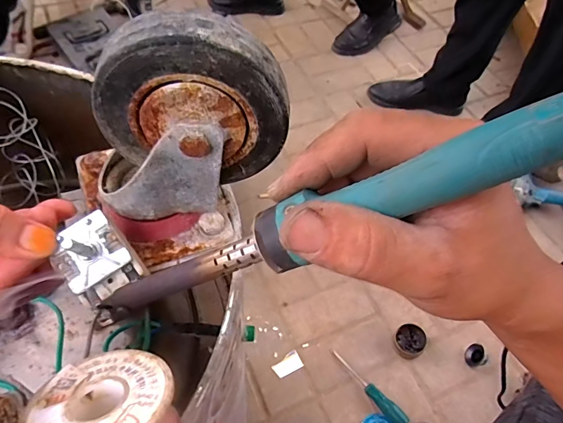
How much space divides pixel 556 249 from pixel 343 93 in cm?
73.3

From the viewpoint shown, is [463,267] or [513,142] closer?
[513,142]

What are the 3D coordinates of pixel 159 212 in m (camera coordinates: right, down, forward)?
(-0.073, 0.001, 0.257)

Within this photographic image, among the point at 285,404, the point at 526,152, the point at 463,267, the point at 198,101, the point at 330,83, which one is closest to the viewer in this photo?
the point at 526,152

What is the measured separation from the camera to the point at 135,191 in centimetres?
23.8

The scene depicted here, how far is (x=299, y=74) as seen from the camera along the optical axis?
133.8 centimetres

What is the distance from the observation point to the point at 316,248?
13.6 cm

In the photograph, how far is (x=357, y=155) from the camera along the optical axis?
0.487 ft

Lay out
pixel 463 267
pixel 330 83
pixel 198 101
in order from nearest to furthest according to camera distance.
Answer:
pixel 463 267 < pixel 198 101 < pixel 330 83

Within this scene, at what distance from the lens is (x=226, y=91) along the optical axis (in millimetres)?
207

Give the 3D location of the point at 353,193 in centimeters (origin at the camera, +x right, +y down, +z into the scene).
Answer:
(2.6, -0.6, 14.5)

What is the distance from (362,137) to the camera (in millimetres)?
146

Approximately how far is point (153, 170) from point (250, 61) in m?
0.079

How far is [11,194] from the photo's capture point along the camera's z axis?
368mm

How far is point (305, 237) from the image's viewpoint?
134mm

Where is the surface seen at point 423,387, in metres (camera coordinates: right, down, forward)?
(0.279, 0.341, 0.764)

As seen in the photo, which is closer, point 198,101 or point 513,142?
point 513,142

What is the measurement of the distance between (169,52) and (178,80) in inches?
0.56

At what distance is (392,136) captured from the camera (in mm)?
145

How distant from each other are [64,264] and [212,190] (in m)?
0.087

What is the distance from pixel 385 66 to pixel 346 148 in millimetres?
1311

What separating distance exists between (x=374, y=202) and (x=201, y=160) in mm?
119

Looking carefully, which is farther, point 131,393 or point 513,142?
point 131,393
